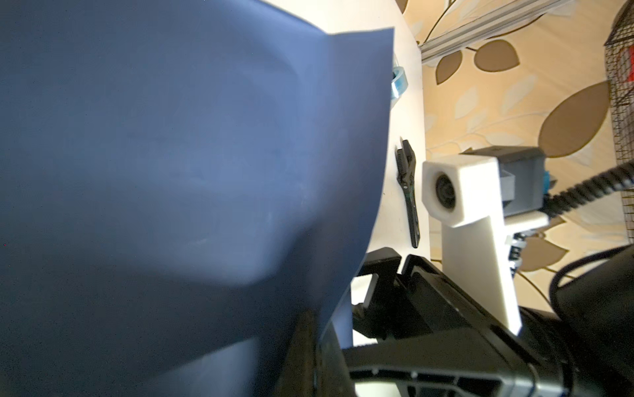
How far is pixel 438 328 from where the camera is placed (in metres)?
0.12

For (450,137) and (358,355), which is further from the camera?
(450,137)

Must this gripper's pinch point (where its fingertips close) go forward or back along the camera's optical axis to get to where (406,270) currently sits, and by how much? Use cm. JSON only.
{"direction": "forward", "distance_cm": 7.1}

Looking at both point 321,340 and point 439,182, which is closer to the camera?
point 321,340

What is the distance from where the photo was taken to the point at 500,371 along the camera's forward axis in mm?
85

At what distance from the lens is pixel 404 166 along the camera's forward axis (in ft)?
1.31

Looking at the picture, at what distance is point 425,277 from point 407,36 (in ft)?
1.80

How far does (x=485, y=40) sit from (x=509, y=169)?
662mm

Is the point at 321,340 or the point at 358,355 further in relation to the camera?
the point at 358,355

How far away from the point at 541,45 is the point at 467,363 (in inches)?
27.51

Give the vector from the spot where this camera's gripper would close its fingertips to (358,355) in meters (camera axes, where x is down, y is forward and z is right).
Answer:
(0.013, 0.002, 0.019)

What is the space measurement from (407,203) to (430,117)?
1.112 feet

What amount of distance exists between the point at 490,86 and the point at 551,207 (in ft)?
1.94

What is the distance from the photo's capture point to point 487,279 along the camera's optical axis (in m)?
0.12

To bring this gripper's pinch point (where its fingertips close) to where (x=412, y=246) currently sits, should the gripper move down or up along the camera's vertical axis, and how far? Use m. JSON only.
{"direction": "down", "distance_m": 0.041}

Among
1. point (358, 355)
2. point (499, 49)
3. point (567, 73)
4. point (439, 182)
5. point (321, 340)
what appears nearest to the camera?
point (321, 340)

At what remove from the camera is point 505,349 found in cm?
9.3

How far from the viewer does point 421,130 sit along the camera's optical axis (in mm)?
552

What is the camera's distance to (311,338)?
7.5 cm

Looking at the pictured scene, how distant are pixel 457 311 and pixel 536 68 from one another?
0.65 metres

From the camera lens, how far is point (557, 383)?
90mm

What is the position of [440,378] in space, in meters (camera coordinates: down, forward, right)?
(0.068, 0.089, 0.050)

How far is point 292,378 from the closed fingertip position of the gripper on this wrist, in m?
0.04

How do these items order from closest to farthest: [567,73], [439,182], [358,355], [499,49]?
[358,355]
[439,182]
[567,73]
[499,49]

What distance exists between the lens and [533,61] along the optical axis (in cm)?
49.3

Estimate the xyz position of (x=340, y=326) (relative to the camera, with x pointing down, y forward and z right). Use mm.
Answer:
(74, 136, 15)

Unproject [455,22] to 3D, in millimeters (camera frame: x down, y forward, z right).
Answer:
(-405, 542, 342)
